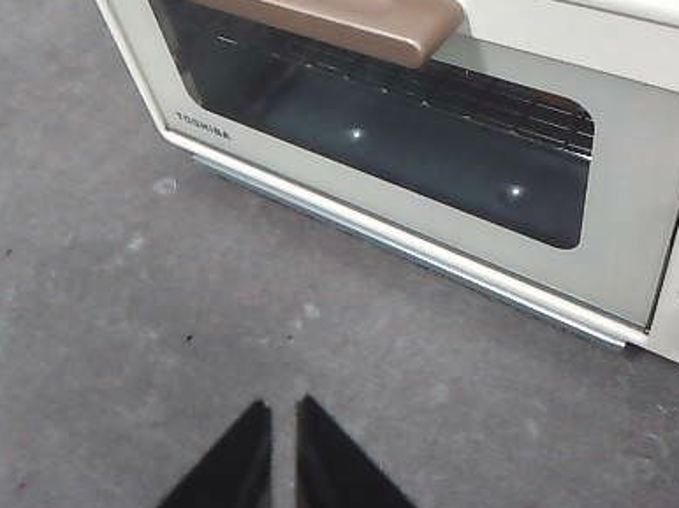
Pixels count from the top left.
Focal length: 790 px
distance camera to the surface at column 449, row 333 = 40.8 cm
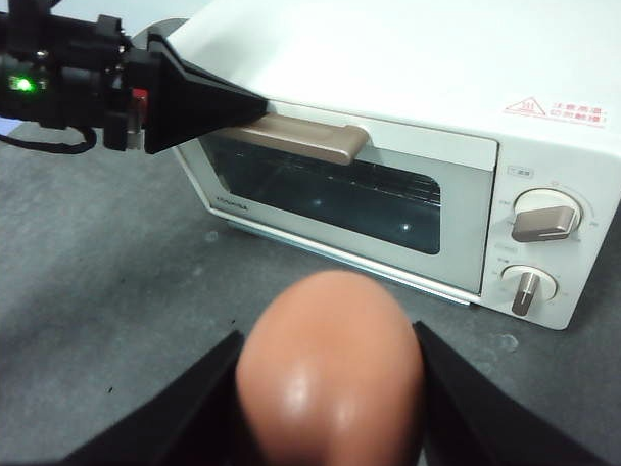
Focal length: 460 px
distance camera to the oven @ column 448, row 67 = 29.6 cm
